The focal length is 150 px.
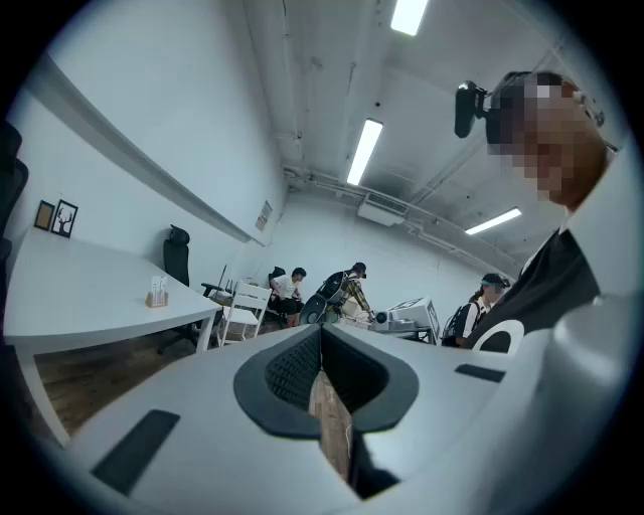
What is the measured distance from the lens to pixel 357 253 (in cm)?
321.2

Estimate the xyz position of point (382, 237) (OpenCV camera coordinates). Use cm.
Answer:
(141.0, -40.3, 328.2)

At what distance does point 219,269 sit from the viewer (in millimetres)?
2045

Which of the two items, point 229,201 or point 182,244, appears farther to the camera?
point 229,201

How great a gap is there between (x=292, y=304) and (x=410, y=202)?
124.24 inches

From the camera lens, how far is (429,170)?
2.006 m

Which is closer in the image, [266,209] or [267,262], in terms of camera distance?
[266,209]

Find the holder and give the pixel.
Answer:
(156, 295)

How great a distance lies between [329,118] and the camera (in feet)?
5.533

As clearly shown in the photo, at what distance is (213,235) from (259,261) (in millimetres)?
1426

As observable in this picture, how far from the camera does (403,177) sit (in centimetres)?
233.0

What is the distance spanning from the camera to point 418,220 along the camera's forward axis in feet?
9.519

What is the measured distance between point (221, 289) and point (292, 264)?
1713 millimetres

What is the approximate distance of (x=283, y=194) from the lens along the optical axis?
3158 mm

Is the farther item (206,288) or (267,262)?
(267,262)

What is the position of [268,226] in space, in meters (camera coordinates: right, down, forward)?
(-1.061, -0.586, 2.959)

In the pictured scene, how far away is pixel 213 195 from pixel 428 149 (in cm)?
289.0

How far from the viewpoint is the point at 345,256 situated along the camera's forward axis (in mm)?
3196
